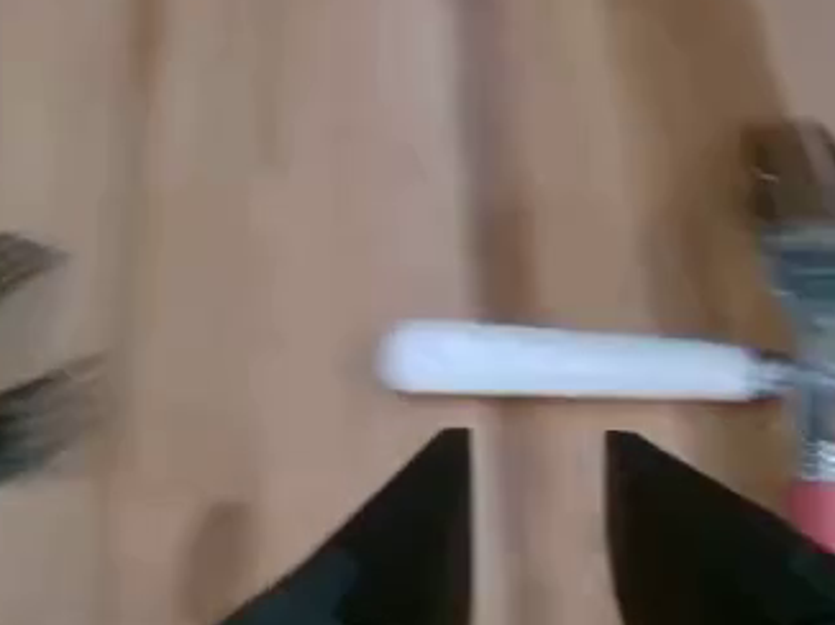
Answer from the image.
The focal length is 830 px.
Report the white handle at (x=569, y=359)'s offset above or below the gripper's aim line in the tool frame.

Down 0.8in.

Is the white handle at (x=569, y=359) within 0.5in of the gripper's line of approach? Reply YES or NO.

NO.

